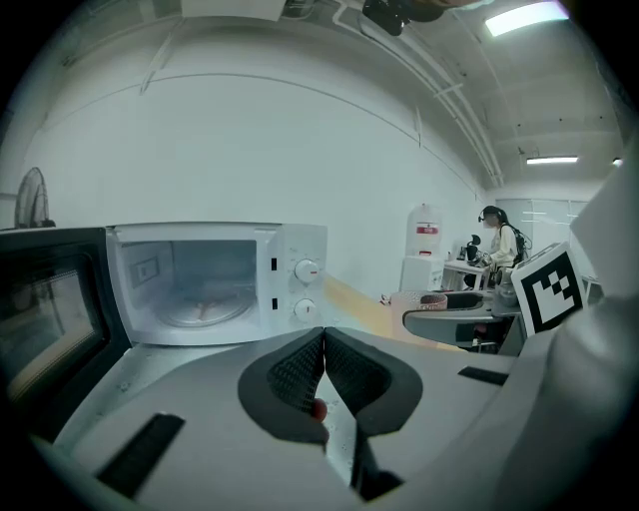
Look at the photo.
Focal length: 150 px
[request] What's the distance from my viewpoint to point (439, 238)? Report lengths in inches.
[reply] 46.1 inches.
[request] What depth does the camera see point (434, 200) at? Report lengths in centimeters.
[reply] 152.9 centimeters.
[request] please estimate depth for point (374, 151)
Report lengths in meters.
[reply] 1.094 meters.
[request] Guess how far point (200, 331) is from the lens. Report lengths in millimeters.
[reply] 222 millimeters.
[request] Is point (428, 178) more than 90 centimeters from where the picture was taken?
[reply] Yes.
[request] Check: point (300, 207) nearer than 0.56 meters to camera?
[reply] No.
